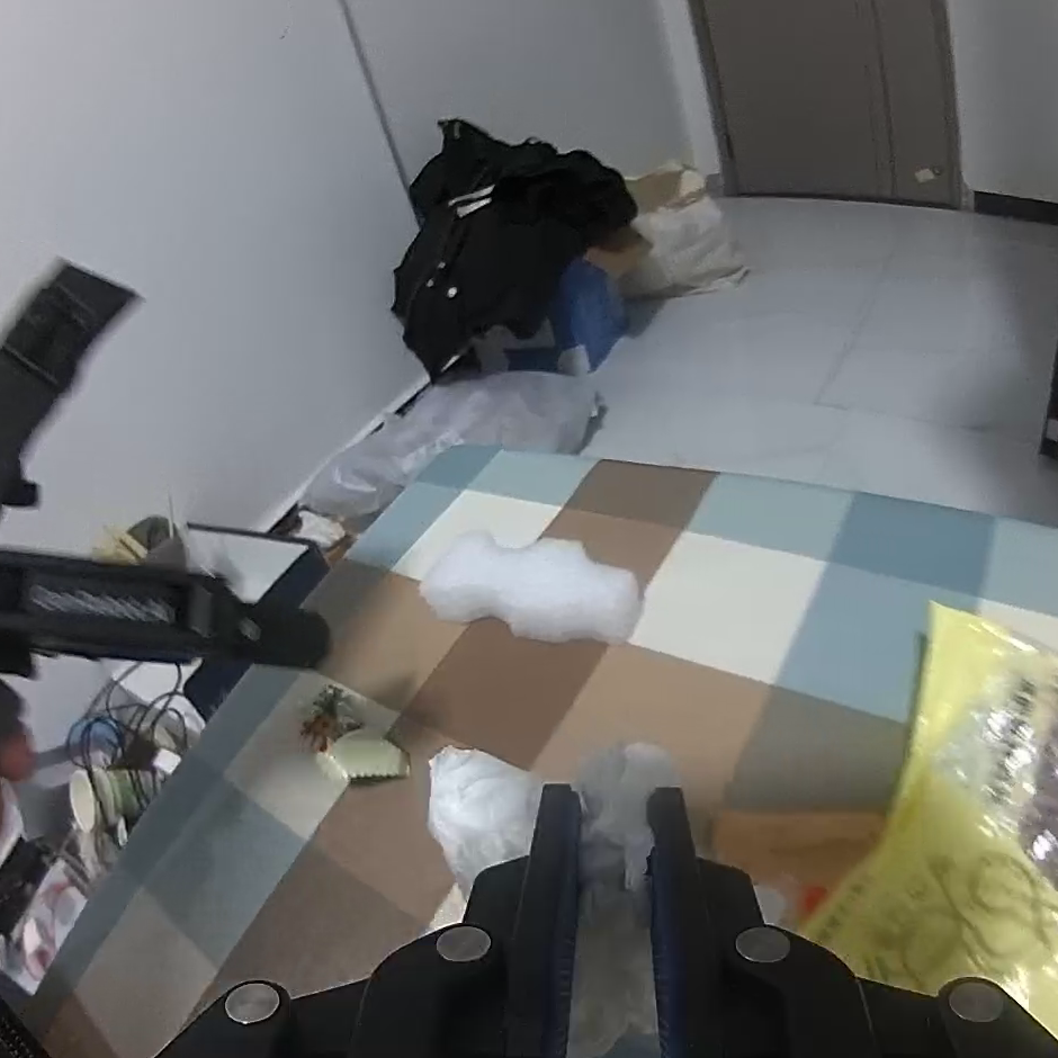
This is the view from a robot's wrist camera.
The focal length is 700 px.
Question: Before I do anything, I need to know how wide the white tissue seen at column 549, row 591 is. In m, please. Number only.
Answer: 0.039

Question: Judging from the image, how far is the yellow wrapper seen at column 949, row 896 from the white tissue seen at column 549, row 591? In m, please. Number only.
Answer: 0.172

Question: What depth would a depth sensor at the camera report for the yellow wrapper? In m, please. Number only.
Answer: 0.158

